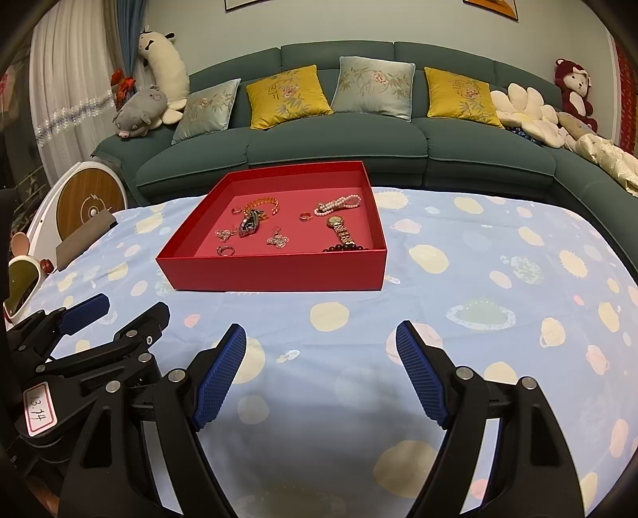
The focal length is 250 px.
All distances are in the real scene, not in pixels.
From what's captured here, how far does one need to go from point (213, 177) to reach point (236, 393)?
0.980 meters

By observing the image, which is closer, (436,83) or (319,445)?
(319,445)

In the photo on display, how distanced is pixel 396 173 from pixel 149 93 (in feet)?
4.856

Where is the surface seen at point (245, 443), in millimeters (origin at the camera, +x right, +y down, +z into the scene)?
(-53, 131, 131)

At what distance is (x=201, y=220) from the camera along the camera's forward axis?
1.053ft

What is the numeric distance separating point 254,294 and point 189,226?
14.0 centimetres

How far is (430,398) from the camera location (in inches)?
2.80

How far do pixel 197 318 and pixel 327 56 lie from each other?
1.553 metres

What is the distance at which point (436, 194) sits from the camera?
37.3 centimetres

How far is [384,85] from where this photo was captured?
966 millimetres

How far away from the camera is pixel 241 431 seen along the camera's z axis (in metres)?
0.138

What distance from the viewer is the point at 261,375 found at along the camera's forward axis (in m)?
0.175

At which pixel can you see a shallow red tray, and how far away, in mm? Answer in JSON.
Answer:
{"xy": [271, 273], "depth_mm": 225}

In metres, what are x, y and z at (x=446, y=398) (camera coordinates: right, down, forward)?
(0.041, 0.046, 0.063)

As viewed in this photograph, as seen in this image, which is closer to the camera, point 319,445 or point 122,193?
point 319,445

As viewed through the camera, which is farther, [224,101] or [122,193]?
[224,101]

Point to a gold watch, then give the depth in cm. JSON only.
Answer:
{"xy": [343, 231], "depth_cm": 29.8}

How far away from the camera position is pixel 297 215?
35.6 centimetres

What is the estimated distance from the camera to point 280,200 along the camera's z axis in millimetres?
396
